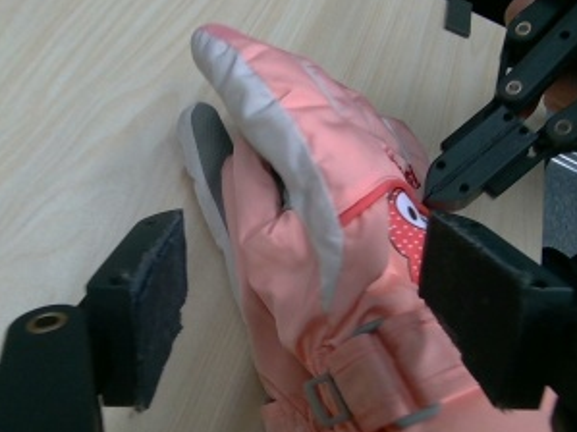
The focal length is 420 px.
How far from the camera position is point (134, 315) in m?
0.067

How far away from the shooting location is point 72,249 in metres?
0.184

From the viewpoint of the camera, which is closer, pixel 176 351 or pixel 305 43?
pixel 176 351

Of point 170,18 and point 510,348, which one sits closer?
point 510,348

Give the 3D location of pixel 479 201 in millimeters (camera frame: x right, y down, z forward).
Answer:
(118, -9, 264)

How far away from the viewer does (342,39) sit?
30.0 cm

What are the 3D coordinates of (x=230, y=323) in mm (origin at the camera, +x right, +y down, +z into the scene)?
(-26, 49, 189)

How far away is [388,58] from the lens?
1.000 ft

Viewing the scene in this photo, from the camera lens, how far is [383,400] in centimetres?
11.5

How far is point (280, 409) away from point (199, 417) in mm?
35

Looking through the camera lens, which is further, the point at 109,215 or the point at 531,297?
the point at 109,215

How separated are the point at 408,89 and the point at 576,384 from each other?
0.853 feet

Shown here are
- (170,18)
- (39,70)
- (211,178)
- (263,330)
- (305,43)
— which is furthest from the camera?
(305,43)

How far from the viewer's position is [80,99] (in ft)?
0.722

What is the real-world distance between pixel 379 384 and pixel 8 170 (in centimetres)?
18.9

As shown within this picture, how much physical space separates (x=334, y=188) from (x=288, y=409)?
3.39 inches

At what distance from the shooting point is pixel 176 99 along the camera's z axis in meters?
0.238

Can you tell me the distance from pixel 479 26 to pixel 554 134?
0.840ft

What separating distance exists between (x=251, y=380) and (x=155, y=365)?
0.371 ft

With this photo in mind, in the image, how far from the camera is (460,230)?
87 millimetres

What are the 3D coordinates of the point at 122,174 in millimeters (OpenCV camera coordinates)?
(-84, -21, 207)

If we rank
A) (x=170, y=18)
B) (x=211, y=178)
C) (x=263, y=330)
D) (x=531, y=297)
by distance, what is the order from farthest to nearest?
(x=170, y=18) > (x=211, y=178) > (x=263, y=330) > (x=531, y=297)

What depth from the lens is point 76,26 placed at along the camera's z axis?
24.2cm
